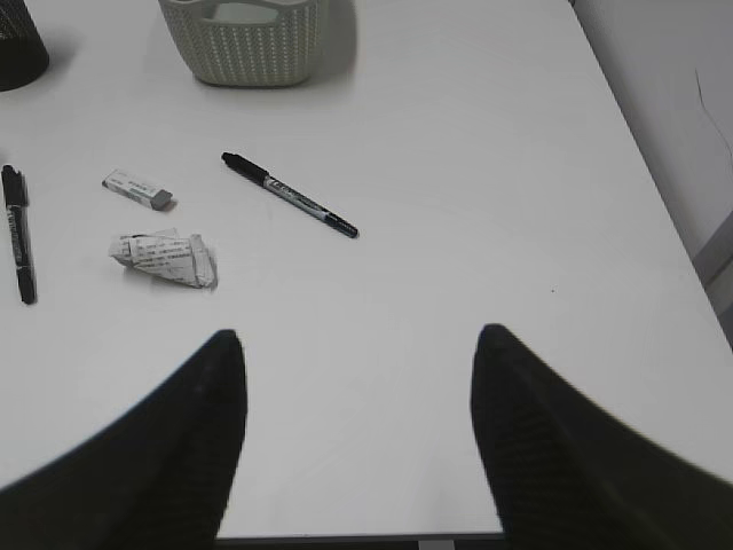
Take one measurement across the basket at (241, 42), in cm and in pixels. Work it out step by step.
True span ≈ 12.9 cm
Edge pixels: (175, 43), (321, 43)
Span in pixels = 321 − 175 = 146 px
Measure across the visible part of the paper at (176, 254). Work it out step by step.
True span ≈ 6.7 cm
Edge pixels: (115, 237), (212, 265)
Span in pixels = √((212 − 115)² + (265 − 237)²) = 101 px
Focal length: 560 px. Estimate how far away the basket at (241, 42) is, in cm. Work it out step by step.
Depth = focal length × true span ÷ span in pixels = 560 × 12.9 ÷ 146 = 49.5 cm
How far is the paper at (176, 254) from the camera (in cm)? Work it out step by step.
Depth = focal length × true span ÷ span in pixels = 560 × 6.7 ÷ 101 = 37.1 cm
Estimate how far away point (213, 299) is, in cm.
39.8
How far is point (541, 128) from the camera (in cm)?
52.4
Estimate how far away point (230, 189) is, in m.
0.463
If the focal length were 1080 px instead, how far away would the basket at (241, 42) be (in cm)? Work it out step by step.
Depth = focal length × true span ÷ span in pixels = 1080 × 12.9 ÷ 146 = 95.4 cm
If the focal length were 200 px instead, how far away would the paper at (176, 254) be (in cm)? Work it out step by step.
Depth = focal length × true span ÷ span in pixels = 200 × 6.7 ÷ 101 = 13.3 cm
